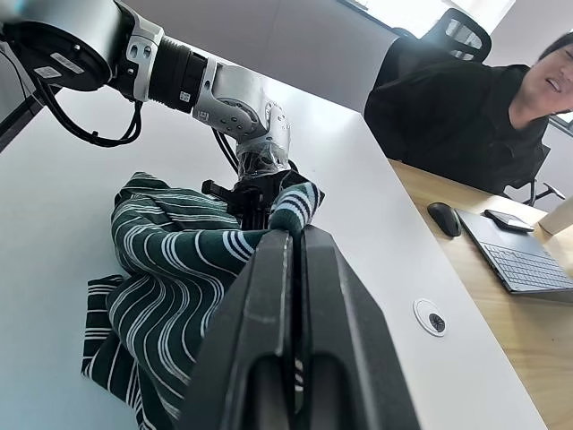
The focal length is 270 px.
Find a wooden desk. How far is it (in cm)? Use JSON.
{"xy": [508, 327], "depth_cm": 51.5}
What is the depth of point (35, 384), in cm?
21.1
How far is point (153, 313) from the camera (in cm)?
23.0
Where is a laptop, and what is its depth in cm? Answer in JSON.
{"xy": [519, 260], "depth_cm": 70.5}
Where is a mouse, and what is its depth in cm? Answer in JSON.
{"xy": [444, 219], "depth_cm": 69.0}
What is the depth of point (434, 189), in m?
0.83
